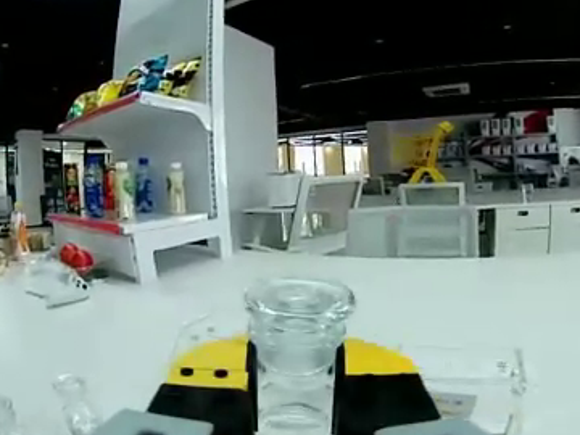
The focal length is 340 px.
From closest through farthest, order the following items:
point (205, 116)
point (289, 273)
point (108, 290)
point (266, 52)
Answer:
point (108, 290)
point (289, 273)
point (205, 116)
point (266, 52)

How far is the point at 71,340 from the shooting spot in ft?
1.703

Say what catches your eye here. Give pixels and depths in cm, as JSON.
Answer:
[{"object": "reagent bottle", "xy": [297, 381], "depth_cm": 10.4}]

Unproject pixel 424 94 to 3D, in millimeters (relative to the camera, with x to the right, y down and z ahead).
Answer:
(2304, -2057, 5208)

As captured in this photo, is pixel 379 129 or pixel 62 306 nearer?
pixel 62 306

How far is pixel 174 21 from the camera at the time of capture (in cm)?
115.4

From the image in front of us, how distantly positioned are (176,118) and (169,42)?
40.3cm

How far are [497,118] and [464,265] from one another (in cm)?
513.2

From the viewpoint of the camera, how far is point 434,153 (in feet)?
7.773

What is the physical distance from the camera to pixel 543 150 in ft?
14.299

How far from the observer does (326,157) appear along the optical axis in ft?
17.679

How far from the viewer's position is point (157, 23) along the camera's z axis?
1.211m

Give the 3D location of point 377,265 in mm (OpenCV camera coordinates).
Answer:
(260, 146, 989)

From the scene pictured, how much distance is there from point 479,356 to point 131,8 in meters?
1.856

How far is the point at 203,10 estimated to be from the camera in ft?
3.508

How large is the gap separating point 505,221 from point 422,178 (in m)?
0.732

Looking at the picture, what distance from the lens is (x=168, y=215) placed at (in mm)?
1130

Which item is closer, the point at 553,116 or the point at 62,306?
the point at 62,306
